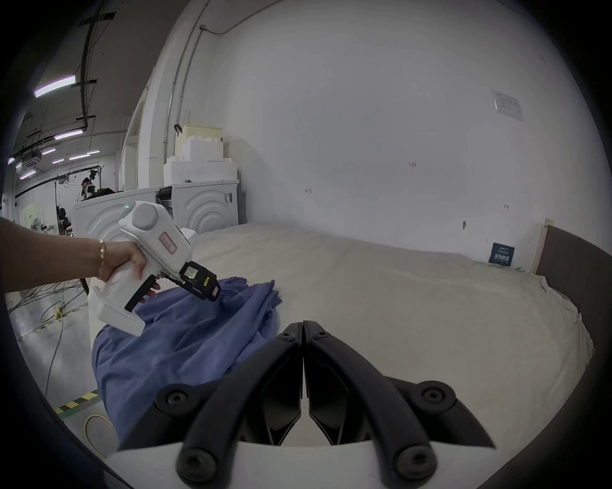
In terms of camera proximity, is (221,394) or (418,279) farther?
(418,279)

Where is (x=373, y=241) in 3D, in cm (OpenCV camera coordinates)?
(39.9, -2.1, 102.6)

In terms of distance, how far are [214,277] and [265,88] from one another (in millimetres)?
1566

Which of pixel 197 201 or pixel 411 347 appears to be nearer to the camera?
pixel 411 347

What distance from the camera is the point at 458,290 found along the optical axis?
444mm

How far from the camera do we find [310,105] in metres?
0.983

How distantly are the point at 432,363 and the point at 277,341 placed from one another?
0.337 meters

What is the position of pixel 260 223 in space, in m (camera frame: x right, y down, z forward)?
(-0.334, -0.154, 1.290)

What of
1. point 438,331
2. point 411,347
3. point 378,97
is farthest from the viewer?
point 378,97

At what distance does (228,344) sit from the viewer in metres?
0.259

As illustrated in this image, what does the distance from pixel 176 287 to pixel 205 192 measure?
0.895 metres

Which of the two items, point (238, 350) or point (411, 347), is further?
point (411, 347)

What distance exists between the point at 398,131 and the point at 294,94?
78.3cm

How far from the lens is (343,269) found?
61.8 cm

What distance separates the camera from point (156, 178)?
133.7cm

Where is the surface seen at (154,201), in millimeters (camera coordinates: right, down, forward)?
(-878, -251, 789)

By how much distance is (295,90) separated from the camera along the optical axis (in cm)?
99.2

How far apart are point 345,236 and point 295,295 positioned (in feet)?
2.405

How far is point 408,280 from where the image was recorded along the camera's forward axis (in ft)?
1.753

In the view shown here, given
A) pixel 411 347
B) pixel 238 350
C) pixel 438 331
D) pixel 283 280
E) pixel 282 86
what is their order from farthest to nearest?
1. pixel 282 86
2. pixel 283 280
3. pixel 438 331
4. pixel 411 347
5. pixel 238 350

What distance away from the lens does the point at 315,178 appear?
3.672 ft

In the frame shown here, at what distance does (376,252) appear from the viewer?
78.5cm

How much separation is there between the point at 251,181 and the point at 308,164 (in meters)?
0.554
